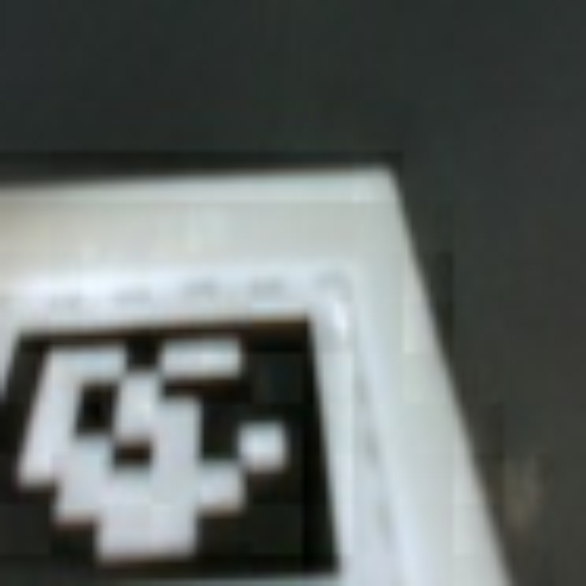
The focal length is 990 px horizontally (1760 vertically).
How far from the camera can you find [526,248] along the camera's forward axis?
0.14m

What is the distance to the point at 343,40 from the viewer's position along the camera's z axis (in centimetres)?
13.7

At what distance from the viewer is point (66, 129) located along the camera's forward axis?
139 millimetres

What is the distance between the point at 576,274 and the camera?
14.3cm

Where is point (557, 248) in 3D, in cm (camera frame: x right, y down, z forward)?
(3.8, -0.4, 14.3)

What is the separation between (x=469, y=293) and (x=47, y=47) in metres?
0.06

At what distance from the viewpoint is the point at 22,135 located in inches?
5.50

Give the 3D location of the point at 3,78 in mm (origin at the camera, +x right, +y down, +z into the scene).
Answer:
(-41, -17, 138)

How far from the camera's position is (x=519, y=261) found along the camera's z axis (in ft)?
0.47

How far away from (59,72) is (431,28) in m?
0.05

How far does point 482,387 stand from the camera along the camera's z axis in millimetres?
147

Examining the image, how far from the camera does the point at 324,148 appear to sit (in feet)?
0.46

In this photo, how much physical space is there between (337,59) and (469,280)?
27mm

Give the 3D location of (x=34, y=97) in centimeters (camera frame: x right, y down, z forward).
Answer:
(-3.7, -1.6, 13.9)

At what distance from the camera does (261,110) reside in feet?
0.46
